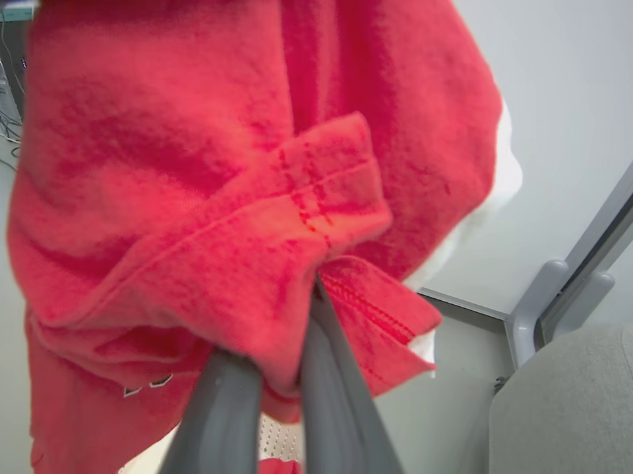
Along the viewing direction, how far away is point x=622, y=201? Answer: Roughly 56.1cm from the viewpoint.
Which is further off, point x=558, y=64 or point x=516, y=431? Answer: Point x=558, y=64, it's more distant.
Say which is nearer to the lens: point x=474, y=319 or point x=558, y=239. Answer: Point x=558, y=239 is closer.
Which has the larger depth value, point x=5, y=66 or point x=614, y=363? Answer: Point x=5, y=66, it's more distant.
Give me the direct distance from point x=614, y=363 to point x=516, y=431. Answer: 14.1cm
